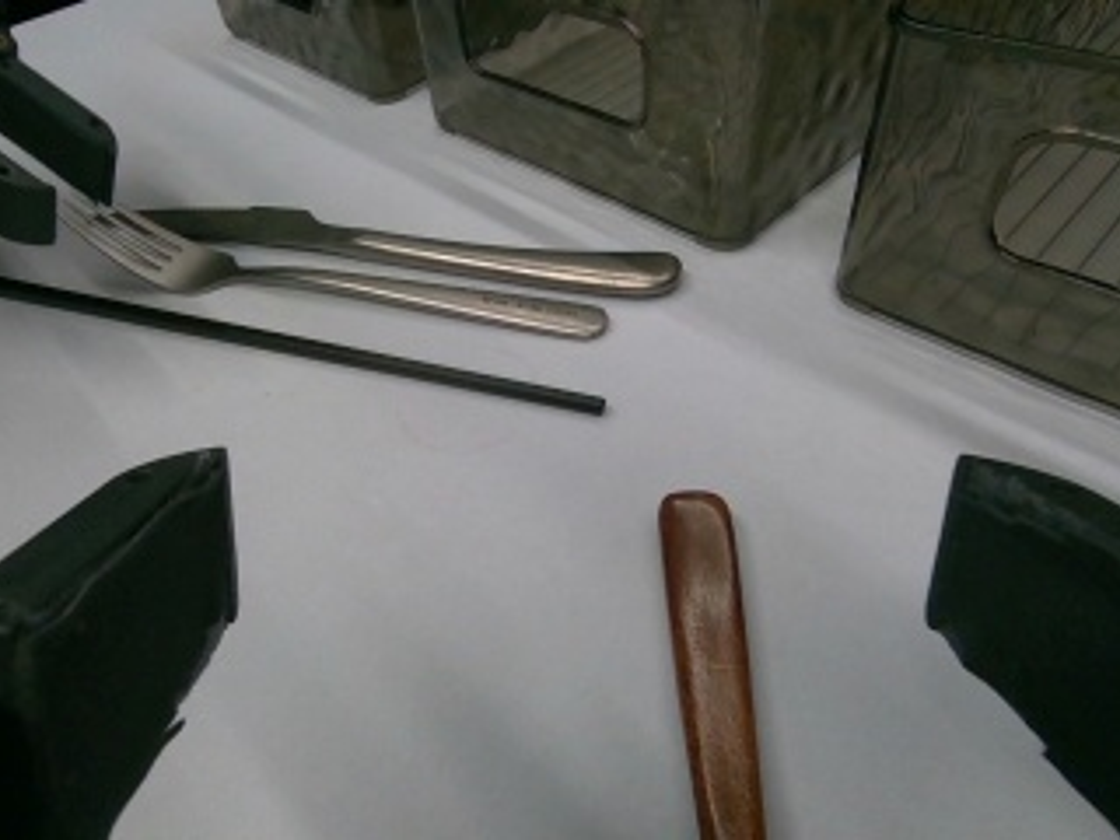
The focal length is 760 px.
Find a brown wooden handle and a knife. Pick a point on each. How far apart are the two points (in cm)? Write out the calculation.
Brown wooden handle: at (708, 621), depth ~ 15.2 cm
Knife: at (593, 271), depth ~ 23.0 cm
Offset in the image plane ~ 8.6 cm
Depth offset = 23.0 - 15.2 = 7.8 cm
Distance = sqrt(offset in the image plane**2 + depth offset**2) = sqrt(8.6**2 + 7.8**2) = 11.6 cm
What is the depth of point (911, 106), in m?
0.169
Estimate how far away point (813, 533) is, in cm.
16.6
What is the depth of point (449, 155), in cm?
29.8
